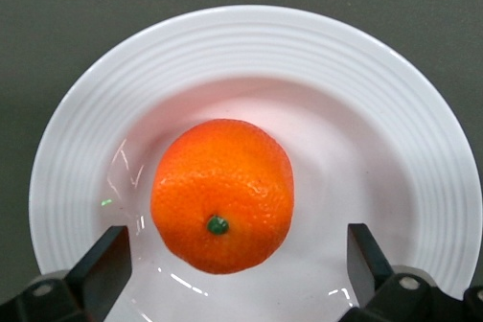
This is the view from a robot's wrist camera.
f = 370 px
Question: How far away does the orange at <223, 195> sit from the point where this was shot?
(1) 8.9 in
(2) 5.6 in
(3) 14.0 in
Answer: (2) 5.6 in

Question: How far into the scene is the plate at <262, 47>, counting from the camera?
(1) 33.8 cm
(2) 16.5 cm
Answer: (2) 16.5 cm

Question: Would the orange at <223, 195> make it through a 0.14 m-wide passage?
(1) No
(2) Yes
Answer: (2) Yes

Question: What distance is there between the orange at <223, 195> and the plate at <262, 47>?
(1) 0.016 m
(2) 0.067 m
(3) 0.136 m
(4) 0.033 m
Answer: (2) 0.067 m

